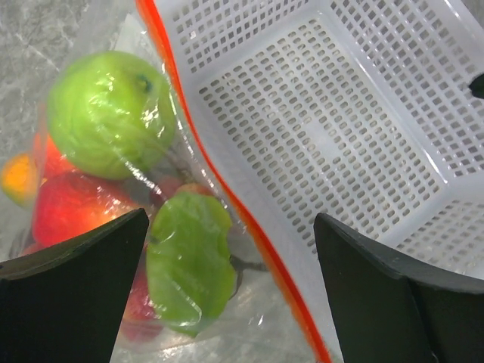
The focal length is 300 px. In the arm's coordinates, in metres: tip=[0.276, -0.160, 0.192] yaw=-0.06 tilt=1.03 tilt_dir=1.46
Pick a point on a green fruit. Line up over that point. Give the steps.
Green fruit: pixel (89, 117)
Where the gripper would land: (223, 223)
Offset right in the picture ≈ -0.084 m
Offset up in the picture ≈ 0.059 m
Picture right, in the arm's axes = (cos(yaw), sin(yaw)) = (cos(-0.06), sin(-0.06)) = (0.998, -0.060)
Picture up, in the arm's axes = (-sin(yaw), cos(yaw)) = (0.060, 0.998)
Move = offset right * picture right + offset up * picture up = -0.084 * (0.998, -0.060) + 0.059 * (0.060, 0.998) = (-0.080, 0.064) m
Goal = tip + move = (0.276, -0.160) + (-0.080, 0.064) = (0.196, -0.096) m
Length of the move = sqrt((-0.080)^2 + 0.064^2) = 0.102 m
Already lined up (within 0.02 m)? 0.102 >= 0.02, so no
